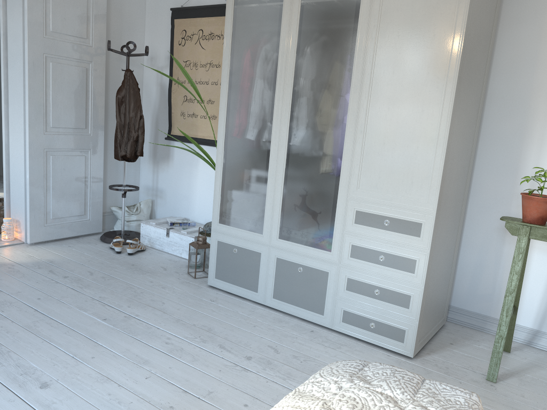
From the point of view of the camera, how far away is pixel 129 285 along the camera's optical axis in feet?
10.2

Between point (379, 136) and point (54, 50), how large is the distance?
8.74 feet

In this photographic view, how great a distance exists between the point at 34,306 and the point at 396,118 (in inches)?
87.6

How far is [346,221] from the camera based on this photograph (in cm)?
258

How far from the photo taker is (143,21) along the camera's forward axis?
4342 millimetres

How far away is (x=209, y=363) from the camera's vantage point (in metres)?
2.24

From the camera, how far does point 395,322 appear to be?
8.15 ft

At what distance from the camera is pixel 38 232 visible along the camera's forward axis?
149 inches

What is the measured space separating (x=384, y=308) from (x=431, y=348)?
382 millimetres

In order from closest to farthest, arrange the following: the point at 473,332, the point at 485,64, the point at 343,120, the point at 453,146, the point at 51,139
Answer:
the point at 453,146
the point at 485,64
the point at 473,332
the point at 51,139
the point at 343,120

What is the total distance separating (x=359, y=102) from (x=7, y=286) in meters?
2.37

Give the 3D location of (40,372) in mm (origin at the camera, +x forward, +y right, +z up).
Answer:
(2039, -1004, -683)

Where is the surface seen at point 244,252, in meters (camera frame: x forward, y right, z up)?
(3.02, -0.19, -0.25)

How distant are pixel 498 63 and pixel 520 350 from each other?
1650 mm

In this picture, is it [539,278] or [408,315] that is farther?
[539,278]

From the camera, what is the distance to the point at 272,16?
541 centimetres

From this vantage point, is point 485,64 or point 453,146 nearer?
point 453,146

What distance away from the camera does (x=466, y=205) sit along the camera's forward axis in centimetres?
292

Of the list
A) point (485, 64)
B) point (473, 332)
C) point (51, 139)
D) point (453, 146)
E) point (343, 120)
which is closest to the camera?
point (453, 146)

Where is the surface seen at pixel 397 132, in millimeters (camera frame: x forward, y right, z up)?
(2368, 621, 408)

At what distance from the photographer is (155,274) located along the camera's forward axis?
3.38 meters

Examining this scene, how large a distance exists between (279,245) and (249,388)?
984 mm

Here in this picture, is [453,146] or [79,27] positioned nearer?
[453,146]
